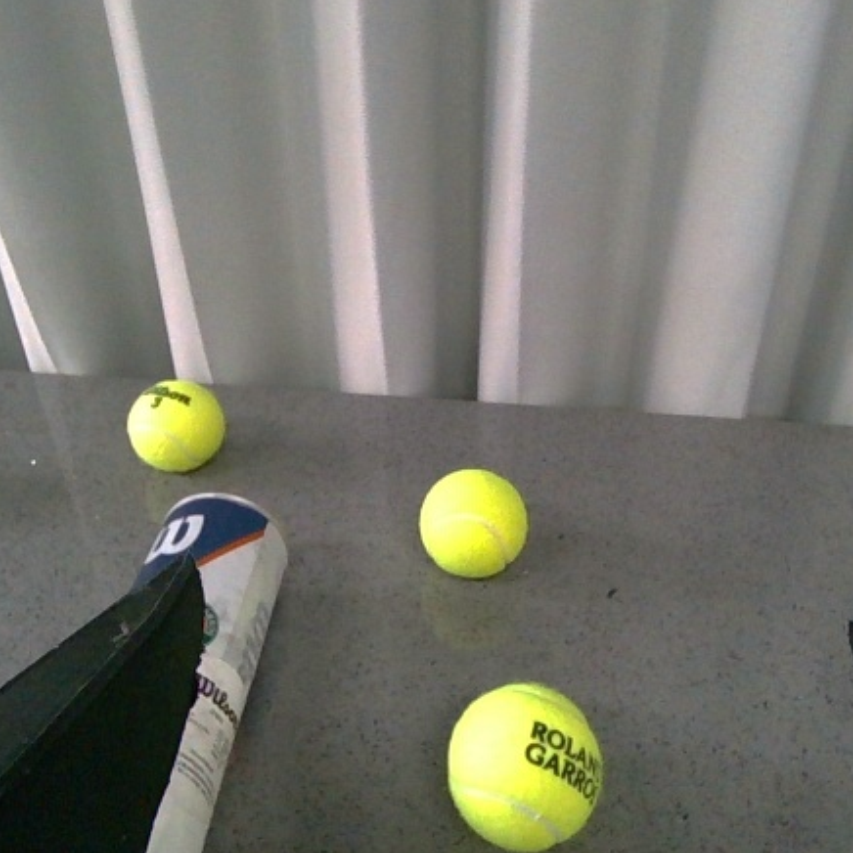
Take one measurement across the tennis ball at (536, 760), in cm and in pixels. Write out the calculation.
Actual size ≈ 6.5 cm
Edge pixels: (454, 802), (592, 733)
Apparent size = √((592 − 454)² + (802 − 733)²) = 154 px
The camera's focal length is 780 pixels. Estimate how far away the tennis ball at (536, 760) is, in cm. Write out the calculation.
Depth = focal length × actual size / apparent size = 780 × 6.5 / 154 = 32.9 cm
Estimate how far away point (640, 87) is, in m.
0.58
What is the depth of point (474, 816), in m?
0.32
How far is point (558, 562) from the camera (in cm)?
50.6
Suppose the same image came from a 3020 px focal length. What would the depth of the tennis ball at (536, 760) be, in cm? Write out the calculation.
Depth = focal length × actual size / apparent size = 3020 × 6.5 / 154 = 127.5 cm
